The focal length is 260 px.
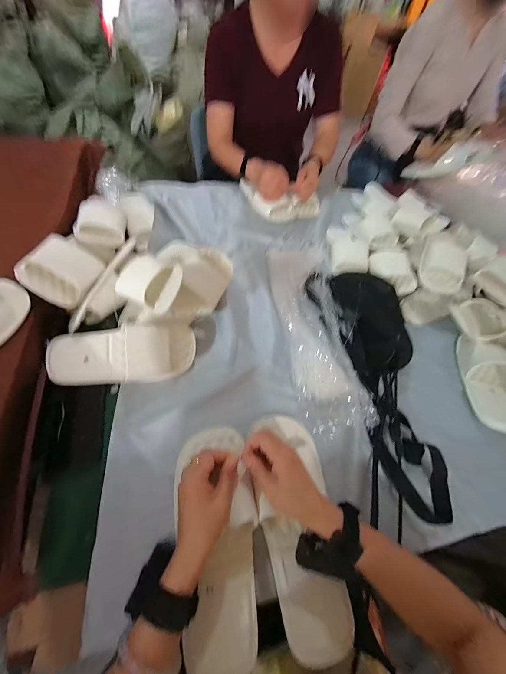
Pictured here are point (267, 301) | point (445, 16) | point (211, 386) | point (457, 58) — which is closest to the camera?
point (211, 386)

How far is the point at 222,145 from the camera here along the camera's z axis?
2.724 ft

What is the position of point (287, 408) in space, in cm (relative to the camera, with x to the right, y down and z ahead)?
(6.3, 13.0, 46.5)

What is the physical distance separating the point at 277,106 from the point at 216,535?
1140mm

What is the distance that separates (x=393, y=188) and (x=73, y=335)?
1264mm

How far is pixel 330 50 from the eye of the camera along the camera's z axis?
74.9 cm

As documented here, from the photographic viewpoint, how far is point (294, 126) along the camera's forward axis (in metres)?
0.886

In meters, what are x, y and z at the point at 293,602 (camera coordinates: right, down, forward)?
(0.050, 0.330, 0.318)

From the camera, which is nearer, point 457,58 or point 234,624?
point 234,624

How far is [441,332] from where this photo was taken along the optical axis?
24.01 inches

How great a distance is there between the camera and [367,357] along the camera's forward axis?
20.10 inches

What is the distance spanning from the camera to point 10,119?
155.6cm

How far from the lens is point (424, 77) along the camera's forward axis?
932 millimetres

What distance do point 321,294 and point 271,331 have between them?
0.503ft

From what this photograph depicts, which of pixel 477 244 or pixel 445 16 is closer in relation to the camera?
pixel 477 244

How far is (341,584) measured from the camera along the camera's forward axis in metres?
0.334

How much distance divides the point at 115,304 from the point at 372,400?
51.2 cm

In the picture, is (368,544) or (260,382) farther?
(260,382)

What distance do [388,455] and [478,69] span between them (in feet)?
4.686

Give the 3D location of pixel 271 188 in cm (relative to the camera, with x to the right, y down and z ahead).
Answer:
(5.4, -42.4, 72.9)

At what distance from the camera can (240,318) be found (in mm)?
541

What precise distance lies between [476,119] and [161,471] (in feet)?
5.628

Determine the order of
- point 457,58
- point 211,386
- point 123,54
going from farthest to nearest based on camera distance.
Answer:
point 123,54 → point 457,58 → point 211,386
